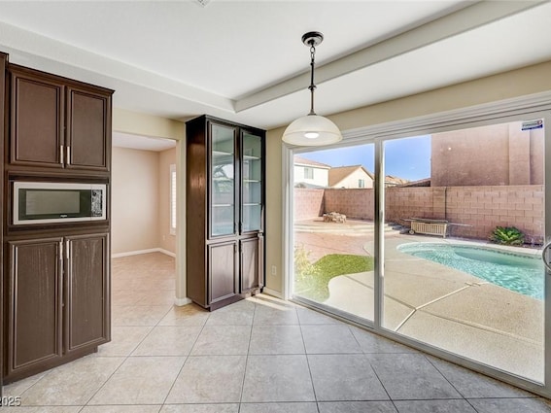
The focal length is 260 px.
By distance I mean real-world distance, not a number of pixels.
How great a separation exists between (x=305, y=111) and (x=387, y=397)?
9.13 feet

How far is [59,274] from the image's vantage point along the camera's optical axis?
7.21 feet

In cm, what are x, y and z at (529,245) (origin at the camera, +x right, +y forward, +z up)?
(199, 205, -30)

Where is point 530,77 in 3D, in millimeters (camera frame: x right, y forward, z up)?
(1914, 1971, 970)

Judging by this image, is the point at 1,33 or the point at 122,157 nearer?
the point at 1,33

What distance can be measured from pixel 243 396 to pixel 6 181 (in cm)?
235

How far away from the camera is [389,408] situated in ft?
5.94

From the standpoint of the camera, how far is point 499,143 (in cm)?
218

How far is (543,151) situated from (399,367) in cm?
205

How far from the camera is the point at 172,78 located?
257 cm

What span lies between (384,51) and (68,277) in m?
3.10

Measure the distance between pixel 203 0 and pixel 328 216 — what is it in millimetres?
2557

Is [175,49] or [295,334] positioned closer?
[175,49]

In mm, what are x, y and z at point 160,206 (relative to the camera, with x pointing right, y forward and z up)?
(-2995, 6921, -2)

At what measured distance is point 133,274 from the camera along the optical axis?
16.3ft

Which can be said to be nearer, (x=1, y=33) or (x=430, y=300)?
(x=1, y=33)

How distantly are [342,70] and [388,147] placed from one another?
1024 millimetres

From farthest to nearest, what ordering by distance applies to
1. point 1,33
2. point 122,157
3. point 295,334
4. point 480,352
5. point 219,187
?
point 122,157 → point 219,187 → point 295,334 → point 480,352 → point 1,33

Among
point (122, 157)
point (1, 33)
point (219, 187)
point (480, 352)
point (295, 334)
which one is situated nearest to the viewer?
point (1, 33)

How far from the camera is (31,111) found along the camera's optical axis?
2.05 m

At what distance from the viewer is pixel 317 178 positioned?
352 centimetres

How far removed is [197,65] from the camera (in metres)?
2.33

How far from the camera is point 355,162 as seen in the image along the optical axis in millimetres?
3108
